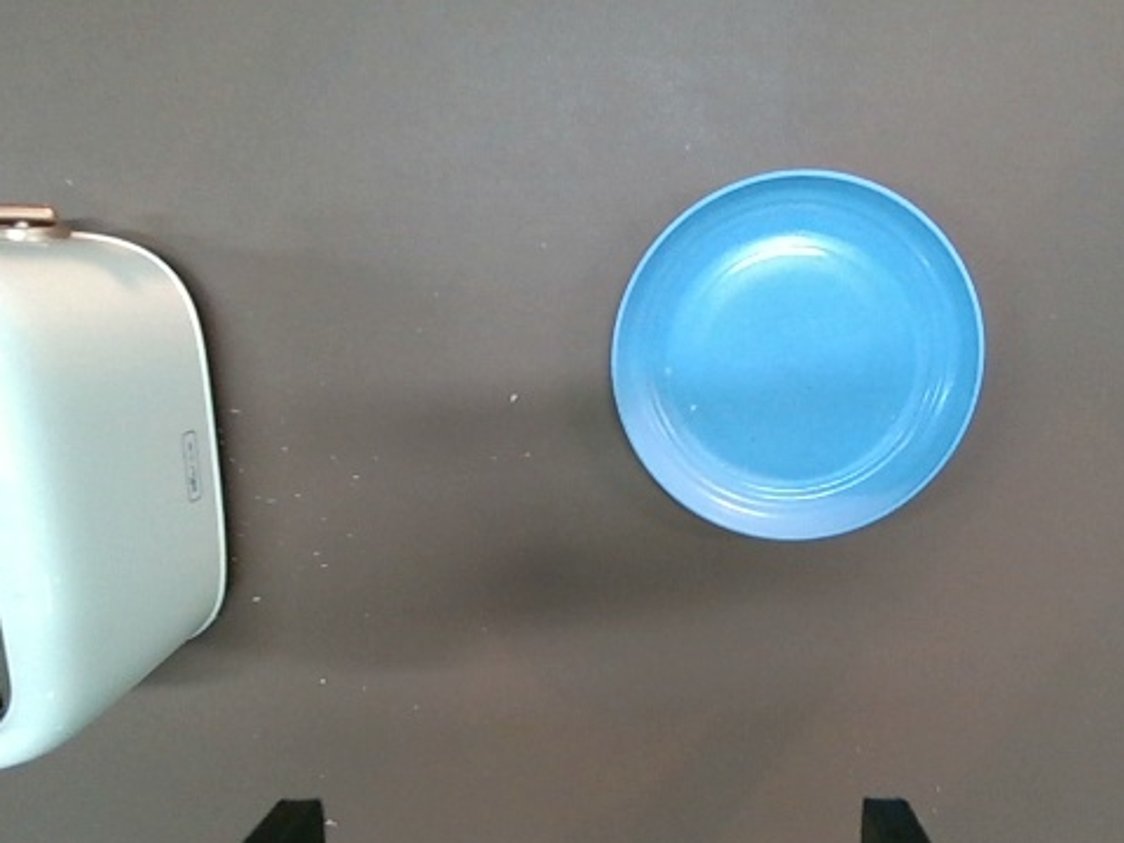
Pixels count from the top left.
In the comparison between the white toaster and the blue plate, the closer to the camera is the white toaster.
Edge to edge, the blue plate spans 0.199 m.
